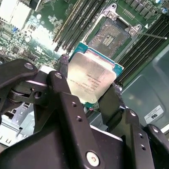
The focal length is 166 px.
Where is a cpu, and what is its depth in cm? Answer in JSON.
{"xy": [91, 77], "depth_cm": 14.4}
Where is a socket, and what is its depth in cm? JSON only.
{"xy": [114, 33], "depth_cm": 28.4}
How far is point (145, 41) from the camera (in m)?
0.289
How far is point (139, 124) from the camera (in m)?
0.112
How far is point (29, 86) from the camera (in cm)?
9.9
